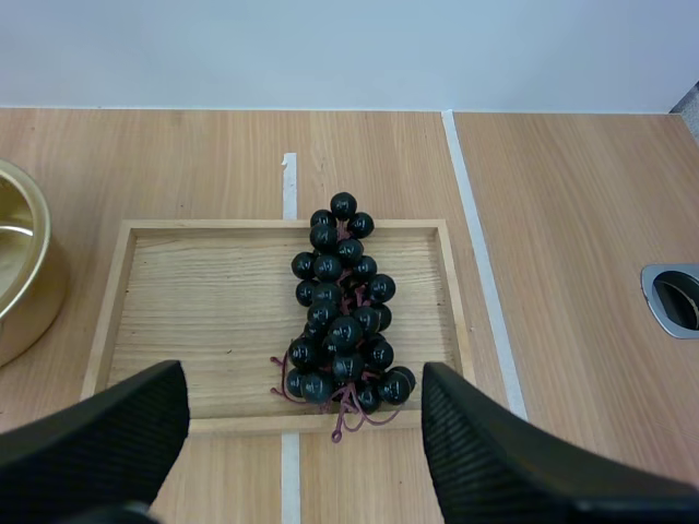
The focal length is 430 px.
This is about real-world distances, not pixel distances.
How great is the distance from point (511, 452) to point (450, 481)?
0.028m

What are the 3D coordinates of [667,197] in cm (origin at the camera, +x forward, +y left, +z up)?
(41.5, -31.1, 6.7)

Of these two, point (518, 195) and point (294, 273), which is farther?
point (518, 195)

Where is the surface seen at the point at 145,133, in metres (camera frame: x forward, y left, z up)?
(0.409, 0.201, 0.128)

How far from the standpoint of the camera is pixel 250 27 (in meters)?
0.355

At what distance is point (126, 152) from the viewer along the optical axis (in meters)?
0.397

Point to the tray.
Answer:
(197, 317)

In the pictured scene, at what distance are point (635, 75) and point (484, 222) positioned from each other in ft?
0.756

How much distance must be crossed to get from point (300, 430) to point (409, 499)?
0.084m

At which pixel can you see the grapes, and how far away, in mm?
(342, 306), 301 mm

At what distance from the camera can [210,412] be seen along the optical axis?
0.943 feet

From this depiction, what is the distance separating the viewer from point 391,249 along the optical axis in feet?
1.171

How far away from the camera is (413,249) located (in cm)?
35.8

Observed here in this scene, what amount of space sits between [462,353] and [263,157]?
253 mm

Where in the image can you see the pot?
[18,273]

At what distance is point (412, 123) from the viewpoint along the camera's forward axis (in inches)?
17.29

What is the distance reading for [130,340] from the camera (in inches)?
12.08

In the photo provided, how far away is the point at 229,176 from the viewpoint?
0.392 m

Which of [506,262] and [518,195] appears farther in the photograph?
[518,195]
